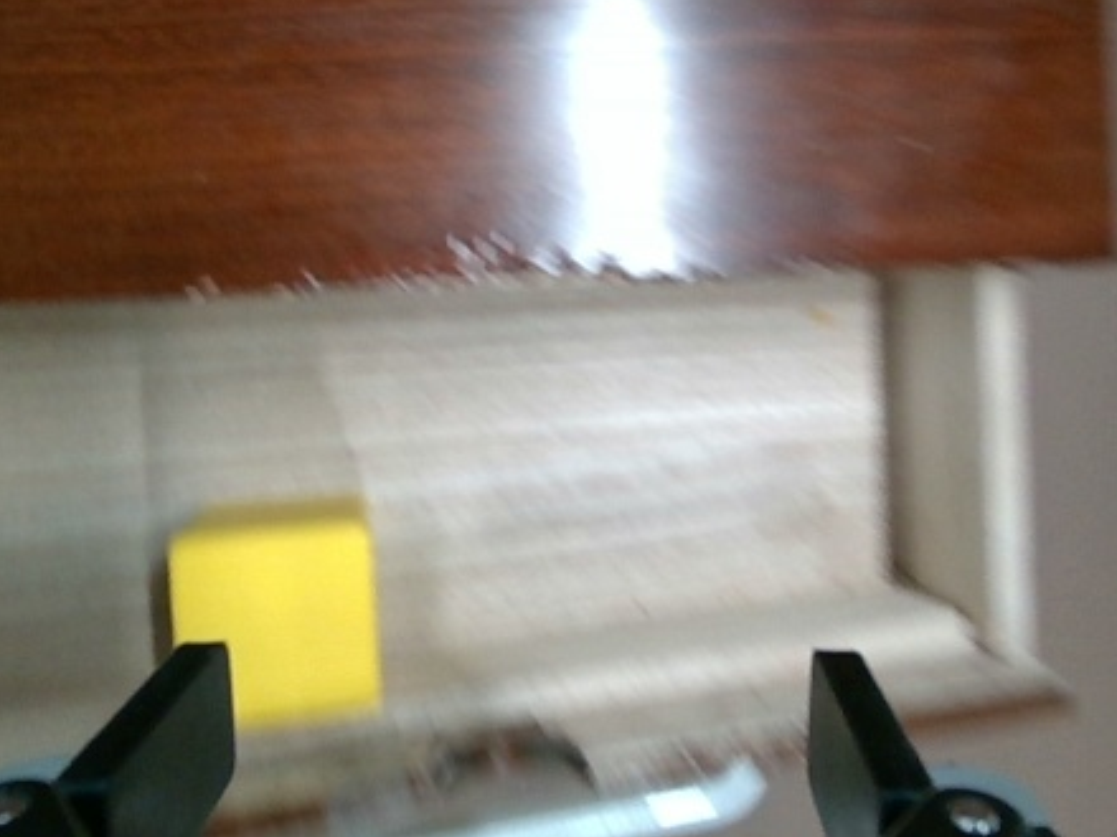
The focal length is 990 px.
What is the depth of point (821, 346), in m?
0.337
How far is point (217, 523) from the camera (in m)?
0.280
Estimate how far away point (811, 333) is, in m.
0.337
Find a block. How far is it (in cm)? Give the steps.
Location: (272, 609)
Endpoints: (259, 506), (273, 729)
Size in pixels = sqrt((273 - 259)^2 + (729 - 506)^2) = 223 px
Real size ≈ 6.1 cm
Distance = focal length * real size / size in pixels = 990 * 6.1 / 223 = 27.1 cm
